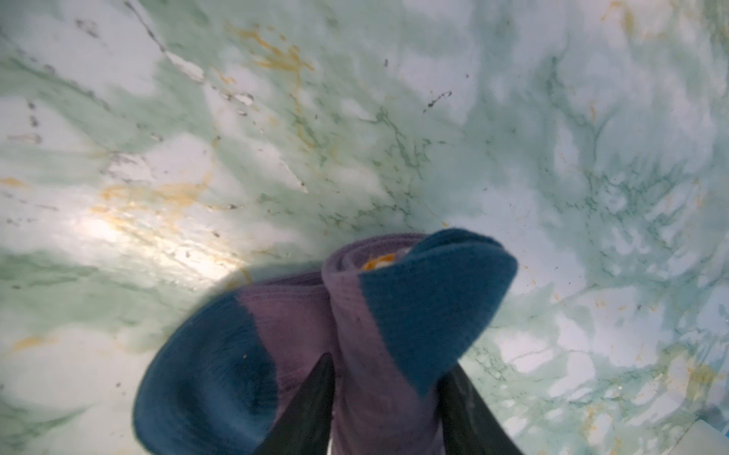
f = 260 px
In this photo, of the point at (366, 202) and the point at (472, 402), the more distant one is the point at (366, 202).
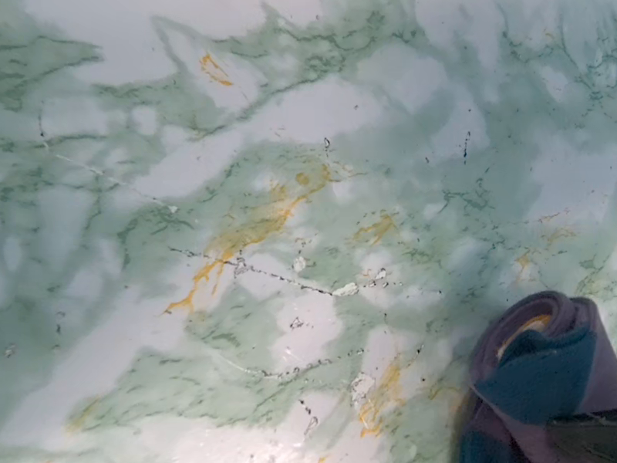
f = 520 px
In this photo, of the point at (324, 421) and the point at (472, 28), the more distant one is the point at (472, 28).
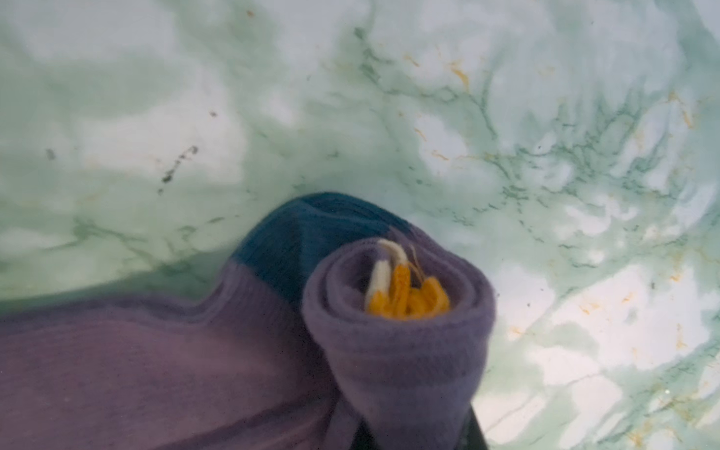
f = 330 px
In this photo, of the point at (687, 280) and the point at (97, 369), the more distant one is the point at (687, 280).
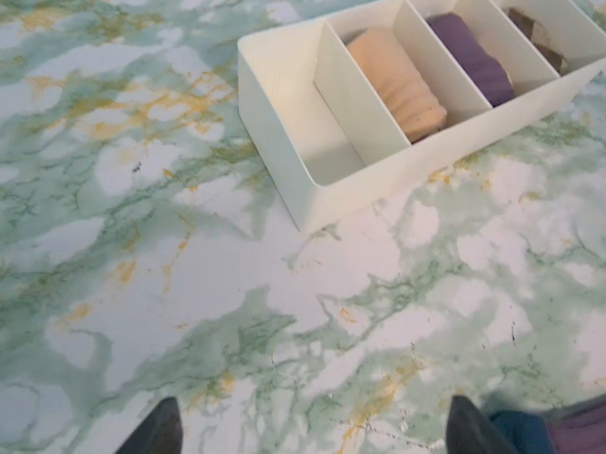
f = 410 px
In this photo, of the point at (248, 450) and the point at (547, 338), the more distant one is the point at (547, 338).
